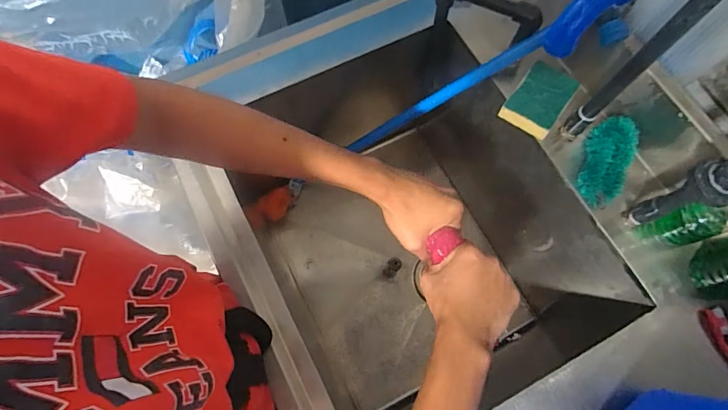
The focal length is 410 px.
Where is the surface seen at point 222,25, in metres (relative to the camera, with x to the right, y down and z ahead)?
(-0.249, -0.316, 0.715)

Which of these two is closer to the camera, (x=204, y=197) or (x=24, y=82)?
(x=24, y=82)

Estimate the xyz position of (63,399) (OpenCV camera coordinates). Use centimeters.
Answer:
(-16.6, 10.8, 22.5)

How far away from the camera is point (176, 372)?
0.297 metres

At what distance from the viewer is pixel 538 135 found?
581 mm

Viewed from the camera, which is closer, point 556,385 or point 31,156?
point 31,156

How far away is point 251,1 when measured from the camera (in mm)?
666

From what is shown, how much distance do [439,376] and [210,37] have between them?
0.727m

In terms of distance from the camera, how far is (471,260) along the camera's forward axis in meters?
0.406

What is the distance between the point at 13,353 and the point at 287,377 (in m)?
0.328

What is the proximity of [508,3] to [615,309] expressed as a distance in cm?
56.6

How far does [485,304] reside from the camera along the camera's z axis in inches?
15.09

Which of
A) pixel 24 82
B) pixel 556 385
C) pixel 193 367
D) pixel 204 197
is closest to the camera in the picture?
pixel 24 82

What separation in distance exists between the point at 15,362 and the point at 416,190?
1.116ft

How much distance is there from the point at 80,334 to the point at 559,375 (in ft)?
1.607

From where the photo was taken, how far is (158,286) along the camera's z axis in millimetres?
327

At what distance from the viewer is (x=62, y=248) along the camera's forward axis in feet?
0.845

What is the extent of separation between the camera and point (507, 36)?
66.2cm

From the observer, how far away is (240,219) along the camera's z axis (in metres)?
0.552

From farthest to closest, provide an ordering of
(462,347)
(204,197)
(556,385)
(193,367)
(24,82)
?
(204,197) → (556,385) → (462,347) → (193,367) → (24,82)

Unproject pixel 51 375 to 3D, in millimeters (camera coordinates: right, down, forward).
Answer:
(-173, 95, 226)

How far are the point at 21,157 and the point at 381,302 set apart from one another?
692mm

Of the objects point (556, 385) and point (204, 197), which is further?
point (204, 197)
